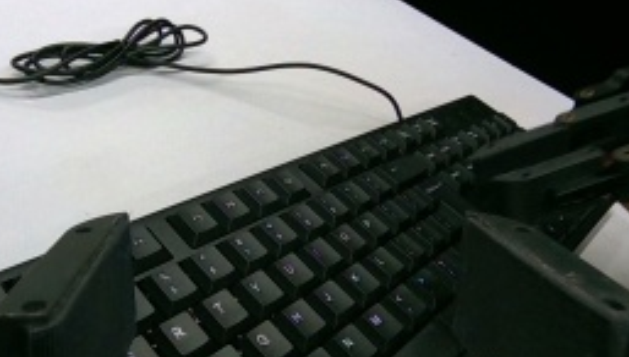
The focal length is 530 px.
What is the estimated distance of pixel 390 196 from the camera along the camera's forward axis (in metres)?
0.287

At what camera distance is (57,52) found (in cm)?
30.0

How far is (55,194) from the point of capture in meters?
0.229

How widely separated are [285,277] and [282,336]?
0.028 m

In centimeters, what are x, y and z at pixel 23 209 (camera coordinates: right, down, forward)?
(-12.6, 1.3, 21.6)

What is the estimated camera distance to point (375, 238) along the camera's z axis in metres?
0.249

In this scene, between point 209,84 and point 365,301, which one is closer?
point 365,301

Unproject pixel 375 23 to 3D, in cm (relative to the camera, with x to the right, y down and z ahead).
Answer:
(6.0, -15.7, 55.8)

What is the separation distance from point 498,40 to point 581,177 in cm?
78.8

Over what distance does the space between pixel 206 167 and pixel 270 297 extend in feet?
0.351

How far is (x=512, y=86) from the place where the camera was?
53.6 cm

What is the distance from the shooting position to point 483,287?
94 millimetres

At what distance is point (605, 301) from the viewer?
0.237 ft

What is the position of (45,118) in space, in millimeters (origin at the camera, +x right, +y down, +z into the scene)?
(-142, -32, 268)

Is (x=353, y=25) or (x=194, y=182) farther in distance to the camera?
(x=353, y=25)

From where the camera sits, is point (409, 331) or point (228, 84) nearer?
point (409, 331)

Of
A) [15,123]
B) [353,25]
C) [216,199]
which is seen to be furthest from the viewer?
[353,25]

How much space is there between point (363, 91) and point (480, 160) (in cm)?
18.6

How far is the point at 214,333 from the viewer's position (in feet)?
0.594

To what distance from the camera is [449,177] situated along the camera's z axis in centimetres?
31.8

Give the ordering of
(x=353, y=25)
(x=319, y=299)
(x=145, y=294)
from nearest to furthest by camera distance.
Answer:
(x=145, y=294) < (x=319, y=299) < (x=353, y=25)

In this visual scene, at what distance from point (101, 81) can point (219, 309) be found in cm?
19.0

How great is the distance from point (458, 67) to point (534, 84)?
0.090 meters
